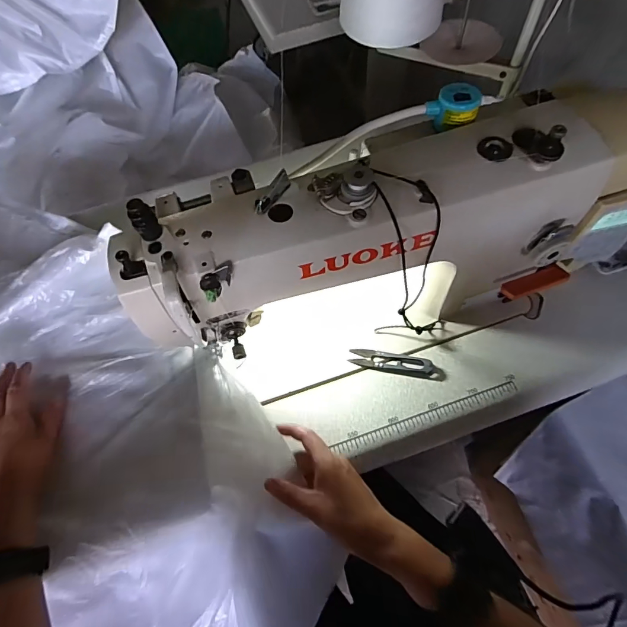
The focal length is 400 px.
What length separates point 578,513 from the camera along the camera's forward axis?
0.682m

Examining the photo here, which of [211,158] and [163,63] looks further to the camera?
[163,63]

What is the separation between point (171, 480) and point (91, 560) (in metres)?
0.108

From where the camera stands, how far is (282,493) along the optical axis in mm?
392

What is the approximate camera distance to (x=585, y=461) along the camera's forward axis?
64.2 cm

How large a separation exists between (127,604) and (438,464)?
3.177 feet

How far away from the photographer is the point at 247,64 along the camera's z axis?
4.453 ft

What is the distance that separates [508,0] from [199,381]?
43.39 inches

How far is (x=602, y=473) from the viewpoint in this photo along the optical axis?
625 millimetres

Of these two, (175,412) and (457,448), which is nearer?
(175,412)

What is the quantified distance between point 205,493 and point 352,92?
1726 millimetres

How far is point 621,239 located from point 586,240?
52 millimetres

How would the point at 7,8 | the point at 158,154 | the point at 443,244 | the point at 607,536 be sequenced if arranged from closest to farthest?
the point at 443,244 < the point at 607,536 < the point at 7,8 < the point at 158,154

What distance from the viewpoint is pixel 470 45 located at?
67.0cm

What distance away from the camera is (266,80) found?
53.52 inches

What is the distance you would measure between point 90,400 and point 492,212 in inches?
19.56

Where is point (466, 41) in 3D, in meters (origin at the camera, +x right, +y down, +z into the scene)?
(0.256, -0.455, 0.671)

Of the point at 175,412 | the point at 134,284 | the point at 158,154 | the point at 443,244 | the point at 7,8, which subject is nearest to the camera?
the point at 134,284

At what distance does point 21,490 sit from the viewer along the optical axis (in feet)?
1.325

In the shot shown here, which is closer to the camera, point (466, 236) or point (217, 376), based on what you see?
point (466, 236)

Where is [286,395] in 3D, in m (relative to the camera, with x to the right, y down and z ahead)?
(-0.034, 0.101, 0.492)

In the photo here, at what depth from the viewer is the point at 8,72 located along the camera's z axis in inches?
34.54

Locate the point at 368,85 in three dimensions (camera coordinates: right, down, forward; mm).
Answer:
(170, -706, 1233)
